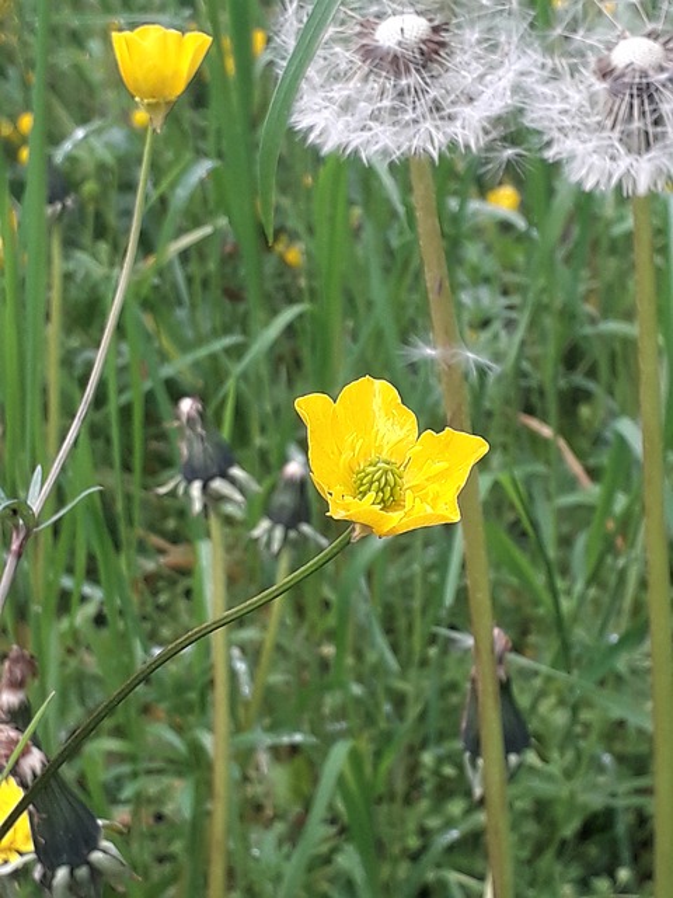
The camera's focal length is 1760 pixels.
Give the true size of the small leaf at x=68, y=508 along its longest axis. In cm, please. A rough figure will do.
1 centimetre
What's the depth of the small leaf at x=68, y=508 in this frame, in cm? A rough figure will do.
24 centimetres
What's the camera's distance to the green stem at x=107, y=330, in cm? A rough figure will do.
25 centimetres
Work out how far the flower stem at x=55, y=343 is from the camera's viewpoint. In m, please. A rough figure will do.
0.40 metres
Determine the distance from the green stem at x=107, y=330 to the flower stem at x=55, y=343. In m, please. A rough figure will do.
0.16 metres
